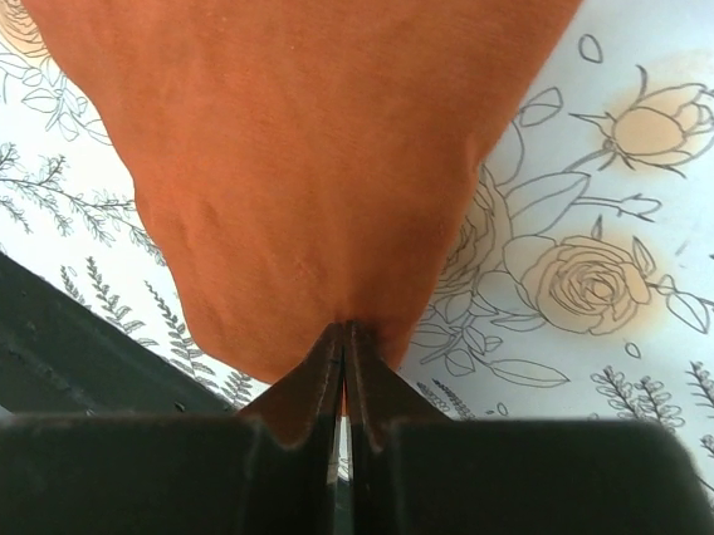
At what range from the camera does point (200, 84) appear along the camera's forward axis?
14.0cm

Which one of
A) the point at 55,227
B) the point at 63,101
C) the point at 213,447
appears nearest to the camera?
the point at 213,447

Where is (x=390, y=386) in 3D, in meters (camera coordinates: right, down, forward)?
(0.006, 0.023, 0.095)

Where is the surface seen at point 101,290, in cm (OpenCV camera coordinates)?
(-10.5, 1.0, 19.9)

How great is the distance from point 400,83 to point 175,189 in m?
0.08

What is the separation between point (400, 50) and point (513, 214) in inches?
1.86

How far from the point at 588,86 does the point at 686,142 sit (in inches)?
0.89

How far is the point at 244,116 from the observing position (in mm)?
138

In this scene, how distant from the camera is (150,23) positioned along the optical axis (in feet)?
0.46

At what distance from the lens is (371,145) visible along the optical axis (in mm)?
128

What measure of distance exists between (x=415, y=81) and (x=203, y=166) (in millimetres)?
71

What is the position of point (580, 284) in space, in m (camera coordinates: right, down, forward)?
(0.055, 0.004, 0.121)

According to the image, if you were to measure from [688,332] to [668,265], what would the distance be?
0.02 m

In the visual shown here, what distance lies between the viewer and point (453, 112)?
0.398ft

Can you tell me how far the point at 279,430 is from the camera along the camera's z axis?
0.07m

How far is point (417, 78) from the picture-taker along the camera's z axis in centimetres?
11.9

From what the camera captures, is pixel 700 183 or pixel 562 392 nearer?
pixel 700 183

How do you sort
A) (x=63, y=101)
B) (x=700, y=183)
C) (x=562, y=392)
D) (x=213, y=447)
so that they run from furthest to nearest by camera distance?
(x=63, y=101)
(x=562, y=392)
(x=700, y=183)
(x=213, y=447)

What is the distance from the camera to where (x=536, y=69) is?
0.11 metres

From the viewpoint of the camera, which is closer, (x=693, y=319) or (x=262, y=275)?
(x=693, y=319)

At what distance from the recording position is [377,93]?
0.12 m

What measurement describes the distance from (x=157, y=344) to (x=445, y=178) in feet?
0.45

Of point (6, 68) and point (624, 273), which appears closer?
point (624, 273)
